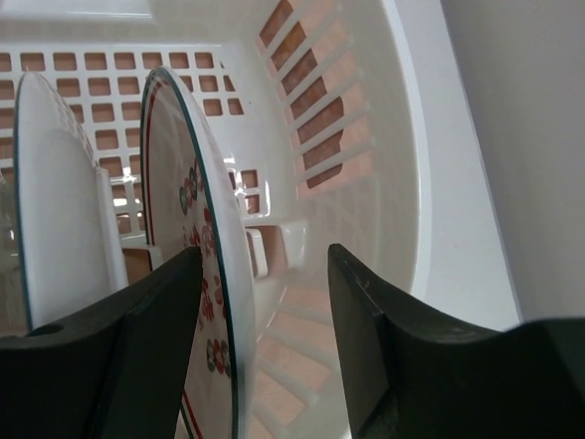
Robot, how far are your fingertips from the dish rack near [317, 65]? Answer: 6.9 in
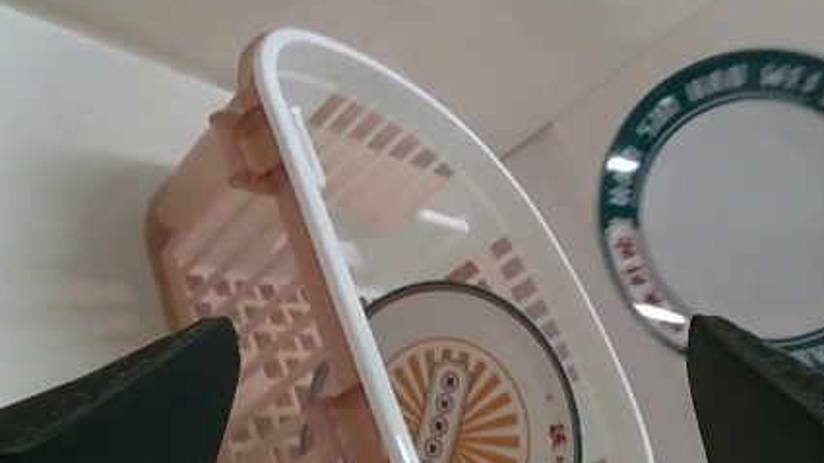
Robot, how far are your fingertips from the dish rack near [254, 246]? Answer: 12.1 in
